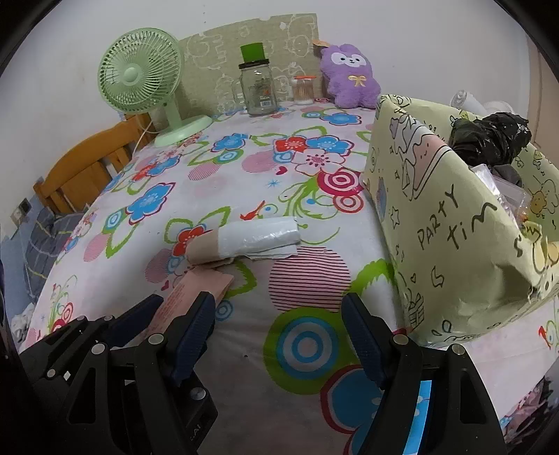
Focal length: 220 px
Input: Please give distance of point x=217, y=84 from point x=325, y=133. [centimeters] Roughly is fine. Spell it out.
Output: Forty-two centimetres
Input: How far away from the viewer does point x=325, y=133 sit, in centimeters? Roughly is fine. Spell it out.
Output: Thirty-two centimetres
Input: Depth of point x=261, y=116 minus depth of point x=128, y=84, in centimeters? Roughly is fine. Spell it out.
Output: Seventeen centimetres
Input: I want to know how far point x=217, y=84 is from the camera. [centimeters] Roughly is fine. Spell it out.
Output: Fifty centimetres
Input: What's the depth to point x=314, y=127, in centimeters? Roughly is fine. Spell it out.
Output: Thirty-five centimetres
